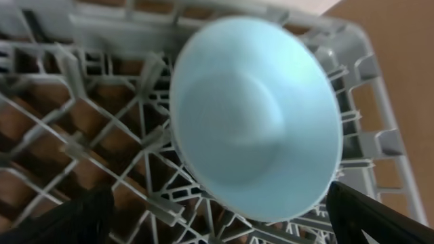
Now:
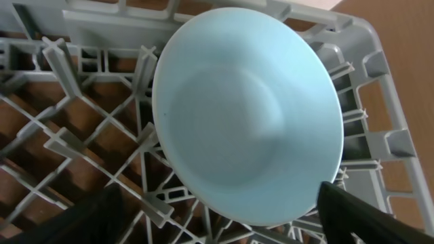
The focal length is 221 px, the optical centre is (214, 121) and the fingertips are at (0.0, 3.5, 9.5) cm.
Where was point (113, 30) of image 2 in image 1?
[119, 35]
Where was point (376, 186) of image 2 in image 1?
[368, 183]
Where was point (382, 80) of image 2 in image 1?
[374, 82]
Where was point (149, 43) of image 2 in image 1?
[154, 47]
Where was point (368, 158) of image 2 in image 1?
[360, 156]
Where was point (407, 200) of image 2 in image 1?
[396, 195]
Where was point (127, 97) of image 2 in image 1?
[130, 100]
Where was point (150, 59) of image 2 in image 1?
[158, 65]
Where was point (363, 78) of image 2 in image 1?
[356, 80]
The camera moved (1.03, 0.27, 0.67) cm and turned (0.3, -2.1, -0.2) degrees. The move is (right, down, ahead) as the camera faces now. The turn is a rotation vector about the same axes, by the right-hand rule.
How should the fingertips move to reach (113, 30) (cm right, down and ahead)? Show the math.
In image 1: (119, 35)
Lens distortion: small
Without the rotation = (119, 35) rotated by (-0.3, 2.1, 0.2) degrees = (129, 37)
Parallax in x = 129 - 113 = 16 px
Pixels from centre = 129 - 214 = -85 px
Depth = (focal length * move right - pixels from centre * move ahead) / parallax = (221 * 1.03 - (-85) * 0.67) / 16 = (227.63 - (-56.95)) / 16 = 284.58 / 16 = 17.8 cm
Right of the camera ≈ -8.3 cm
Down from the camera ≈ -7.4 cm
Offset = (right, down, depth) - fingertips = (-8.3, -7.4, 17.8) - (0.0, 3.5, 9.5) = (-8.3, -10.9, 8.3) cm
Between the fingers? no
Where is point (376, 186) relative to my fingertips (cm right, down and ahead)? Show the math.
In image 1: (368, 183)
Lens distortion: small
Without the rotation = (368, 183) rotated by (-0.3, 2.1, 0.2) degrees = (380, 187)
Parallax in x = 380 - 376 = 4 px, too small to triangulate
Depth by eye ≈ 26.1 cm
Right of the camera ≈ 19.4 cm
Down from the camera ≈ 7.9 cm
Offset = (right, down, depth) - fingertips = (19.4, 7.9, 26.1) - (0.0, 3.5, 9.5) = (19.4, 4.4, 16.6) cm
Between the fingers? no
